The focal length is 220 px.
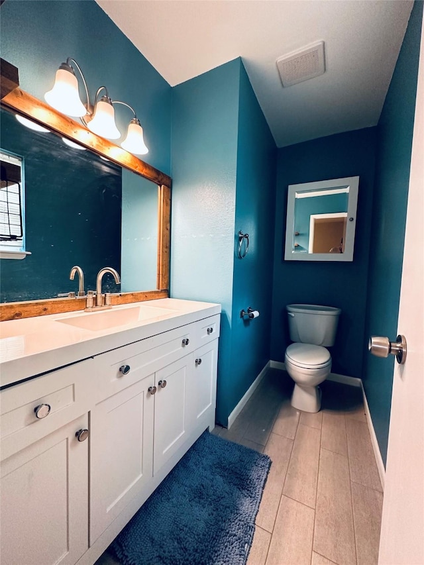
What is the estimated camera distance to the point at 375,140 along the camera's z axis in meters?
2.05

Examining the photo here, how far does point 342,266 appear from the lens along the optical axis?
2197mm

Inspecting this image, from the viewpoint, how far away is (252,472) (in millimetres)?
1183

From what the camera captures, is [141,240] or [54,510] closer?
[54,510]

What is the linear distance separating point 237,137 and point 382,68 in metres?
1.08

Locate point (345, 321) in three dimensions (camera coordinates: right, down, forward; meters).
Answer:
(1.34, 0.39, 2.20)

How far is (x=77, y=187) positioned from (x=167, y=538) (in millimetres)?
1659

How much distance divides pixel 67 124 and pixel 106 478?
152 centimetres

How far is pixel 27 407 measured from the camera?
0.56 m

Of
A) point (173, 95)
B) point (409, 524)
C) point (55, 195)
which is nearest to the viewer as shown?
point (409, 524)

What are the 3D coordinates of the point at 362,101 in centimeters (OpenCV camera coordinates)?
(120, -144, 176)

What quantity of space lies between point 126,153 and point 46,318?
105cm

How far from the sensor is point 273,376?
7.63ft

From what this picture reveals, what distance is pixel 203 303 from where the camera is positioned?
1485 millimetres

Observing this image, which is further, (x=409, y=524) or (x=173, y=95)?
(x=173, y=95)

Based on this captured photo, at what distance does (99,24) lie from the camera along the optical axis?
3.88 ft

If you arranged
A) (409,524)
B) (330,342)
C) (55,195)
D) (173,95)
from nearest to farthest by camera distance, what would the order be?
(409,524) < (55,195) < (173,95) < (330,342)

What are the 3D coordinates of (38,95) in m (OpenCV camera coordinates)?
(-0.76, -0.82, 0.96)

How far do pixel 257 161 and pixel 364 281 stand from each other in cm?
151

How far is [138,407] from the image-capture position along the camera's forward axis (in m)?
0.91

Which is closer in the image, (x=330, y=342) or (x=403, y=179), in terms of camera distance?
(x=403, y=179)

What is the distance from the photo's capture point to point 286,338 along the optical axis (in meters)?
2.44

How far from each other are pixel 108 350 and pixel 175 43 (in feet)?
5.93
